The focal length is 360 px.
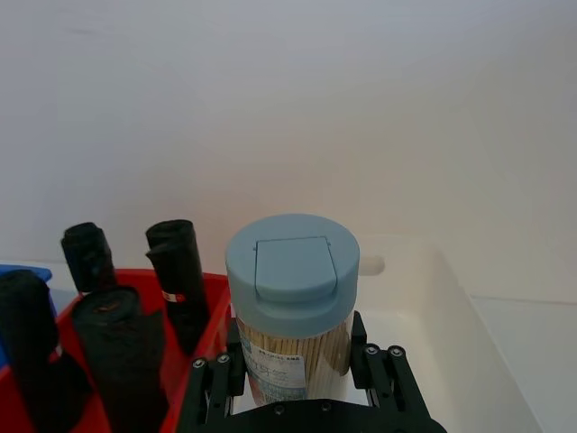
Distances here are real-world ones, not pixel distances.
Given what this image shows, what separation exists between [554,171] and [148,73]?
0.497 metres

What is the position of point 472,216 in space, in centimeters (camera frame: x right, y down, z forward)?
(23.9, -0.1, 45.6)

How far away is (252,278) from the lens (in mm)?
108

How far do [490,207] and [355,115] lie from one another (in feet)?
0.683

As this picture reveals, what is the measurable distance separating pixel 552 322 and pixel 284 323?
505mm

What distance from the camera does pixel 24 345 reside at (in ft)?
0.921

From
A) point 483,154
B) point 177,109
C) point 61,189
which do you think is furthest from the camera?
point 61,189

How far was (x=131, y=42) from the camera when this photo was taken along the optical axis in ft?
1.365

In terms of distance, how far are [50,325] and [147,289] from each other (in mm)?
166

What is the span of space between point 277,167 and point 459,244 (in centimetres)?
26.8

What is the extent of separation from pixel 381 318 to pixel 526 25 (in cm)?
35.8

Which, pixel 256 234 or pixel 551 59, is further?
pixel 551 59

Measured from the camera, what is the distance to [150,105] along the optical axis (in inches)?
17.75

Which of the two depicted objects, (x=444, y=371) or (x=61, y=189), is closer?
(x=444, y=371)

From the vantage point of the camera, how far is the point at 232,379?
13.7 cm

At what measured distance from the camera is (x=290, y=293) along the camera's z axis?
103 millimetres

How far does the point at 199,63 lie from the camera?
1.363ft

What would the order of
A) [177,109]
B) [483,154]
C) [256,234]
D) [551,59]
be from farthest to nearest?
[177,109], [483,154], [551,59], [256,234]

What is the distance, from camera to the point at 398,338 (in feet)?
1.389

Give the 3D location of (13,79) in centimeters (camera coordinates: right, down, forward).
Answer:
(-35.9, -18.0, 46.1)

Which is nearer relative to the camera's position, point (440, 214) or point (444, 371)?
point (444, 371)

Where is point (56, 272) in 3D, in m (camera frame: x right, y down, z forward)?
(-0.377, 0.091, 0.574)

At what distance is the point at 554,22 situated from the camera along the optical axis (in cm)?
34.1
